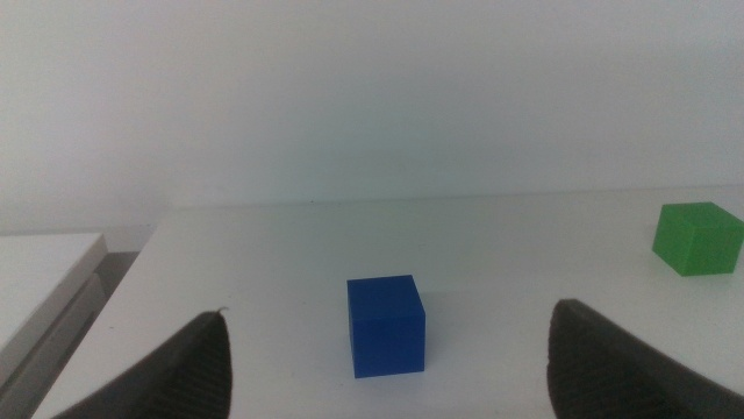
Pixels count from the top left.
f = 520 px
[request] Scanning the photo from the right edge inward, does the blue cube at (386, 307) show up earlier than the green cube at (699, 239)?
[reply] no
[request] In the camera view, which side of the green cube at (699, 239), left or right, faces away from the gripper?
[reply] right
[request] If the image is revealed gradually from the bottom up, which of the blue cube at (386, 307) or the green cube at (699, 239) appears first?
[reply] the blue cube
